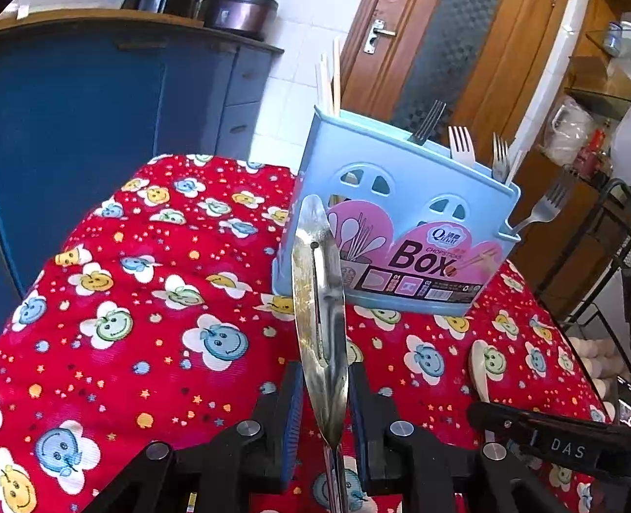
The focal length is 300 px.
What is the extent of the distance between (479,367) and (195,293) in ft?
0.753

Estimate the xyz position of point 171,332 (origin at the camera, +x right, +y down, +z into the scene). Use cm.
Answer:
(-8.7, 4.4, 16.3)

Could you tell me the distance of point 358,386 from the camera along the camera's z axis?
0.091 metres

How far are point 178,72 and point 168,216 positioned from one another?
0.580 meters

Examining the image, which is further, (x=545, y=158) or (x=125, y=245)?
(x=545, y=158)

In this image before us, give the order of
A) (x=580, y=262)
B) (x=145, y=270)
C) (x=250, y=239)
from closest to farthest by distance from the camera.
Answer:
(x=145, y=270) → (x=250, y=239) → (x=580, y=262)

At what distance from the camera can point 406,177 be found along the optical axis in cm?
17.3

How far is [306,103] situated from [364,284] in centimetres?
128.2

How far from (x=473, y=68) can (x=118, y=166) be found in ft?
4.506

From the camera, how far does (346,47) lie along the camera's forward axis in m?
1.089

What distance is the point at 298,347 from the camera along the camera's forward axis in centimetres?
18.1

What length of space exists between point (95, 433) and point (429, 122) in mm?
285

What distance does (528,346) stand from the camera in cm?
24.2

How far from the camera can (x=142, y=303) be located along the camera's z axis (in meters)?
0.176

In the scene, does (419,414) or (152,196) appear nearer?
(419,414)

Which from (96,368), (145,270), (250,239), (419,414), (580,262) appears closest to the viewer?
(96,368)

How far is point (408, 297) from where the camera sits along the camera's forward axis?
23.2 cm

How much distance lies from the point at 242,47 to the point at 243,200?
0.852m

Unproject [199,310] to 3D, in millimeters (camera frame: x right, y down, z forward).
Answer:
(-77, 34, 186)

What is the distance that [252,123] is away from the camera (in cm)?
129.8

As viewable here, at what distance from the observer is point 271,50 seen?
1066mm

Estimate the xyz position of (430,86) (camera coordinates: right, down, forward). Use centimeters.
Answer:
(49.0, -77.2, 112.1)

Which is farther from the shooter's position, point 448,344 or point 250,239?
point 250,239
